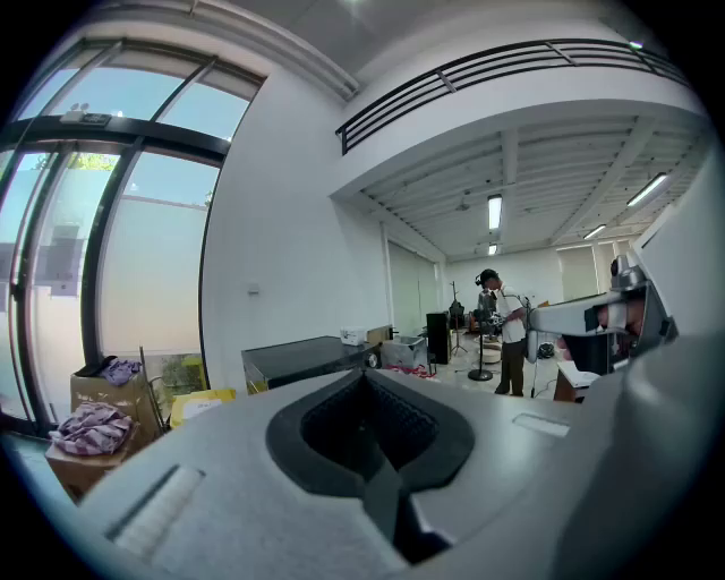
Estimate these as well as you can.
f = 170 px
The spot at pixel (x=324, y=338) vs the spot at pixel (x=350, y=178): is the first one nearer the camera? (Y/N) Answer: Y.
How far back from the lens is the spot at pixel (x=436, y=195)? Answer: I'd say 2.28 metres.
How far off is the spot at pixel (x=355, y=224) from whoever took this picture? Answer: It's 2.17 metres away.
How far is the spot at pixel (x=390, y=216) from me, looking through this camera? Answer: I'd estimate 2.81 metres.
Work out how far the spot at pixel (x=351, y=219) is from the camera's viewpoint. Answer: Maybe 2.12 metres.
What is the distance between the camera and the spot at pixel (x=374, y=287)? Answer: 2.38 metres or so.
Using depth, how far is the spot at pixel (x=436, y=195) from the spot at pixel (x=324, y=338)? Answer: Looks like 2.51 metres.
